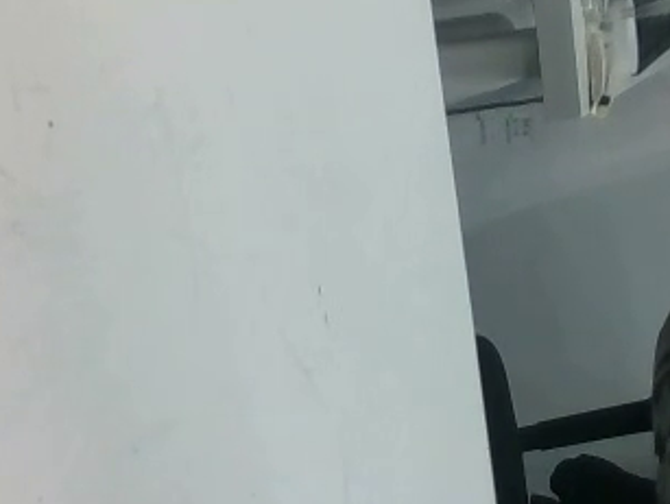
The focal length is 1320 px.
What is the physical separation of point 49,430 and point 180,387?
0.072 metres

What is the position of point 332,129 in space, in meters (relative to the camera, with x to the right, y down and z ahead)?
(-0.001, -0.051, 0.558)

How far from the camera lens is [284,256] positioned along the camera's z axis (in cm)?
49.8

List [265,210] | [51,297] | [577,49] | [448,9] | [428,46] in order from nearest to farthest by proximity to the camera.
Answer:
[51,297] < [265,210] < [428,46] < [577,49] < [448,9]

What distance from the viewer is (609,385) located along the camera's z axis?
2.818 m

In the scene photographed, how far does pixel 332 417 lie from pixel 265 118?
4.84 inches

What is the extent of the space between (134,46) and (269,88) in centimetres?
9.9

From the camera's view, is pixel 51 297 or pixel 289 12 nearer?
pixel 51 297

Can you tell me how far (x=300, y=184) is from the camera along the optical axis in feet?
1.698

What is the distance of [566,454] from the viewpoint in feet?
7.316

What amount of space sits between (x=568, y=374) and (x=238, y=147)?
8.072 feet

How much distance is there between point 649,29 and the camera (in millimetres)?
1476

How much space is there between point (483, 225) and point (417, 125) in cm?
221.9

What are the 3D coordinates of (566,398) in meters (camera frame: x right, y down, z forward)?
(0.506, 0.319, 2.858)

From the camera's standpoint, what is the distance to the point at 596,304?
2.804 meters

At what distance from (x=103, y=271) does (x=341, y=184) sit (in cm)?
19.8

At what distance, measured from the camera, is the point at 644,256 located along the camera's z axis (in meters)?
2.750

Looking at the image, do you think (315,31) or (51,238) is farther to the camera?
(315,31)

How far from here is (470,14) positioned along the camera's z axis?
2556 millimetres

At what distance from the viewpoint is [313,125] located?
537 mm

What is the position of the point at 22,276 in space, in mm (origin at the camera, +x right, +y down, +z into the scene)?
(-79, 6, 342)

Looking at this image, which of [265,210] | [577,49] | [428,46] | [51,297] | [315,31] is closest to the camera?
[51,297]

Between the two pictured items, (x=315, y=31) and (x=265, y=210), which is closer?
(x=265, y=210)
